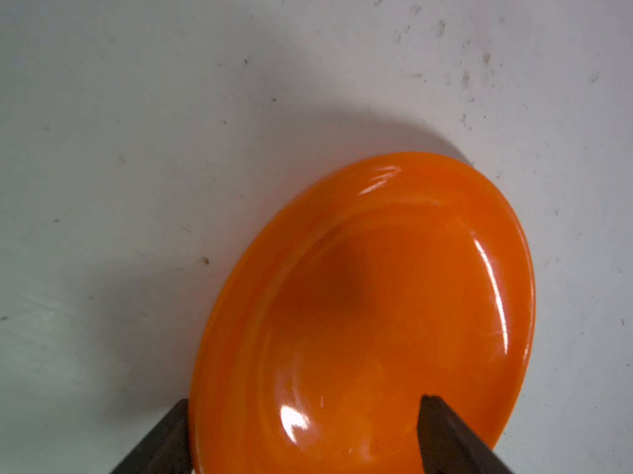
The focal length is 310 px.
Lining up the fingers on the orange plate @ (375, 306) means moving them 2.6 centimetres to the right and 1.5 centimetres up.
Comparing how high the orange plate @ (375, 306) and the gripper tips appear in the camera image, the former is higher.
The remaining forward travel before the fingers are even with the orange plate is 3.2 centimetres.
